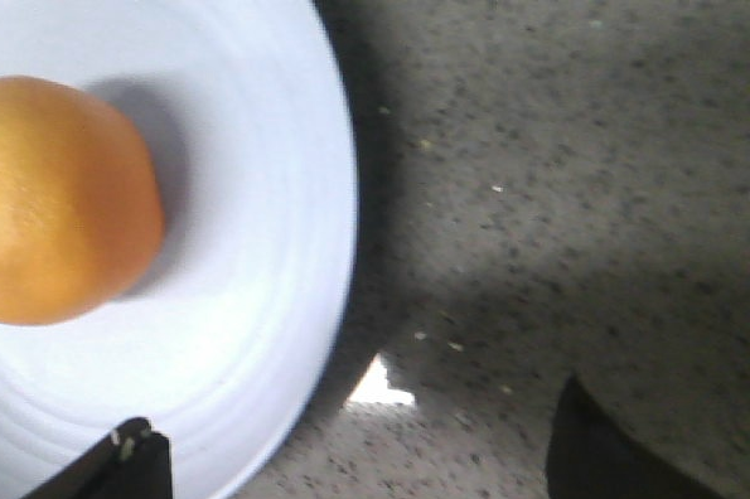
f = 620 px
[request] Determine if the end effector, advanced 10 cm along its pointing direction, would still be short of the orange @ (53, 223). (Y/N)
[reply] N
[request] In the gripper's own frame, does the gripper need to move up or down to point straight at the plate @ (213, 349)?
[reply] down
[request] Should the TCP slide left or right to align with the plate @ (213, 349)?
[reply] left
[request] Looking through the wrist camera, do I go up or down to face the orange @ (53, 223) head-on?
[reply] up
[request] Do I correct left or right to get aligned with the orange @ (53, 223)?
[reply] left
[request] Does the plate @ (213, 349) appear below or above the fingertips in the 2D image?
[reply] above
